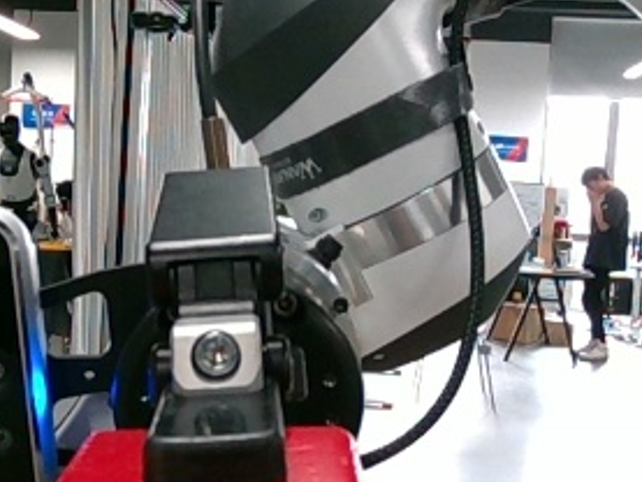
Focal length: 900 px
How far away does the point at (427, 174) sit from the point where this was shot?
From where the picture was taken, the point at (427, 174) is about 14.8 inches away.
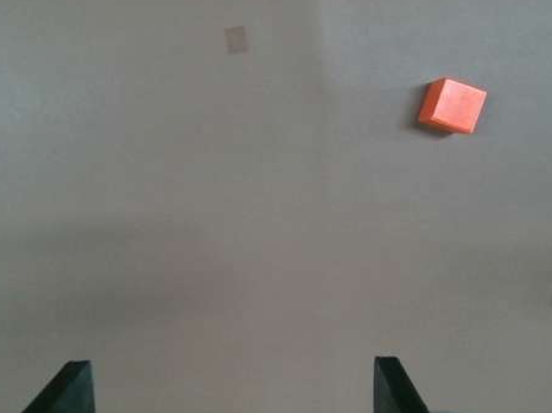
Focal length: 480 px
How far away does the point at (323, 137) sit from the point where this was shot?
From where the picture was taken, the point at (323, 137) is about 22.2 inches away.
